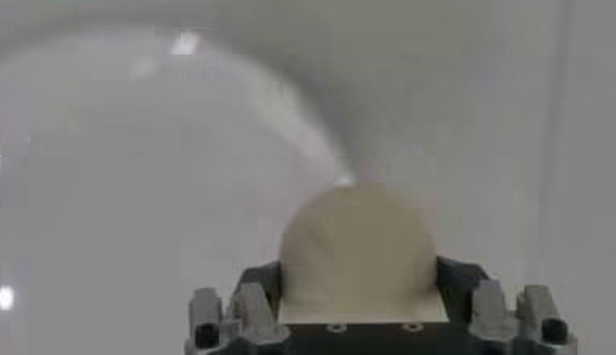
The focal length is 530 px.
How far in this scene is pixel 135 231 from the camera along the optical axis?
1.225ft

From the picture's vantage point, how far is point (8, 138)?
33.6 centimetres

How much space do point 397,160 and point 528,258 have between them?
0.566 feet

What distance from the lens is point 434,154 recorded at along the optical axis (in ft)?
1.490

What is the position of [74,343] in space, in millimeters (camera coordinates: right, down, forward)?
(-155, 110, 364)

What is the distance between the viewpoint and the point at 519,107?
1.575 feet

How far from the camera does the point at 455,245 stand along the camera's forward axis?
1.535 feet

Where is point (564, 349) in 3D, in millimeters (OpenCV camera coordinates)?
(73, 49, 147)

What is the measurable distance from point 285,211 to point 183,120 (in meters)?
0.100

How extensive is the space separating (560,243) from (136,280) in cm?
36.3

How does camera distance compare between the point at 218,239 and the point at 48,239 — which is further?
the point at 218,239

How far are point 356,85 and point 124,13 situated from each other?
0.593ft

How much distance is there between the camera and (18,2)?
1.130 ft

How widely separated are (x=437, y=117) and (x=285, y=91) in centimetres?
15.0

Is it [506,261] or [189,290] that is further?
[506,261]

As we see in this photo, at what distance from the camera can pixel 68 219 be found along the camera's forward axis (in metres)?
0.358

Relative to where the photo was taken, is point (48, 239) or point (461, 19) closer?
point (48, 239)

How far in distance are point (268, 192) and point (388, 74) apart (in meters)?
0.142

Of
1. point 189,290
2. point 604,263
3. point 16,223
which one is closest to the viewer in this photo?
point 16,223

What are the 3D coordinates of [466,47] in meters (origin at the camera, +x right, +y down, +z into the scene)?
(0.141, -0.116, 0.457)

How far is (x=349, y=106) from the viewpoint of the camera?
42.5cm

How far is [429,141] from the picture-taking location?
452mm

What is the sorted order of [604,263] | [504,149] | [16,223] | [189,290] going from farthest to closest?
[504,149] > [604,263] > [189,290] > [16,223]
